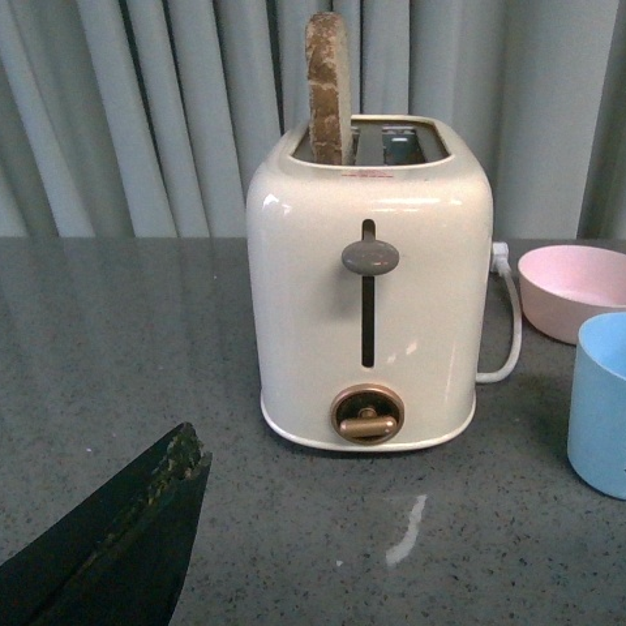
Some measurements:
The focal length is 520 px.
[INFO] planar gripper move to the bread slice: Left 2.8 centimetres / up 6.1 centimetres
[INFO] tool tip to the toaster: 12.7 centimetres
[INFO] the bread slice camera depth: 28.2 centimetres
